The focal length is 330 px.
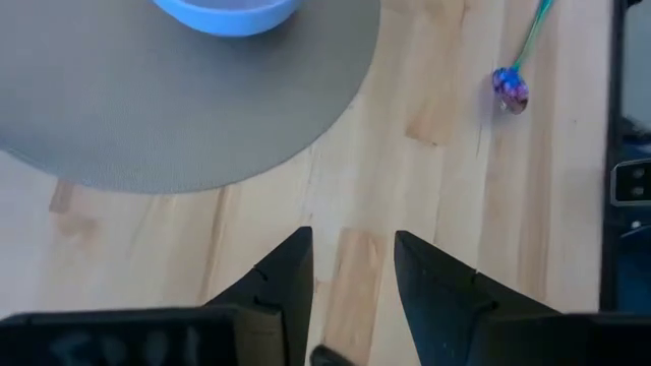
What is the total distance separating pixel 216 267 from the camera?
0.258m

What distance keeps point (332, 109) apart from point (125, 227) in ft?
0.628

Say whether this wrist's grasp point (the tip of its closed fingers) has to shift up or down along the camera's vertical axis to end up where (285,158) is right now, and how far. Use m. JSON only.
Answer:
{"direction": "up", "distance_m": 0.042}

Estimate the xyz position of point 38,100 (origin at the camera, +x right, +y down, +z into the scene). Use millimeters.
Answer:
(-219, -65, 246)

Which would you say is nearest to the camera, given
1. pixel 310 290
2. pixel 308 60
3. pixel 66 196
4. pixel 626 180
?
pixel 310 290

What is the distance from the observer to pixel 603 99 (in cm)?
36.1

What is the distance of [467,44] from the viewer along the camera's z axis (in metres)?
0.333

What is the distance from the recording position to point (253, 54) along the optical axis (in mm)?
285

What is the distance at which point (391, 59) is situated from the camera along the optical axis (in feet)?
1.026

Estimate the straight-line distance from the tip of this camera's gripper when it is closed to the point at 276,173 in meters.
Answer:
0.178

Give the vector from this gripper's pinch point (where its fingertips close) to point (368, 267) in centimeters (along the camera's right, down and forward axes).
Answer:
(2.4, 5.2, 17.3)

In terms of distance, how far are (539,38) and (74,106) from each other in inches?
17.63

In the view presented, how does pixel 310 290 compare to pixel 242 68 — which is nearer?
pixel 310 290

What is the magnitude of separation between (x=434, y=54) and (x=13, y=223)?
37.6 centimetres

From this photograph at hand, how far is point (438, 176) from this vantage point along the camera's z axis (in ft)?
1.009

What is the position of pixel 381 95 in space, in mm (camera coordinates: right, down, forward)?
(50, -84, 306)

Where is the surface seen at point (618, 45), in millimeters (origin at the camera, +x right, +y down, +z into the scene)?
(334, -162, 375)

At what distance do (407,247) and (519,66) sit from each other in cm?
33.7

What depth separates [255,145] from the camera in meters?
0.276

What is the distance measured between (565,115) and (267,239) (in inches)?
13.16

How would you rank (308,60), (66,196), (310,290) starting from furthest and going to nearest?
(308,60)
(66,196)
(310,290)

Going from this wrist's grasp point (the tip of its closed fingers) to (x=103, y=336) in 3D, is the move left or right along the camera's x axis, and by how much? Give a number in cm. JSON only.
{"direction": "left", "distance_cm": 3.5}

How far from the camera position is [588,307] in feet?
1.063

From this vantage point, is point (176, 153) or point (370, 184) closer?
point (176, 153)

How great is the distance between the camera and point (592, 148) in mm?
349

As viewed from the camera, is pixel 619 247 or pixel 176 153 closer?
pixel 176 153

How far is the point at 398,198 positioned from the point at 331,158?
0.071 m
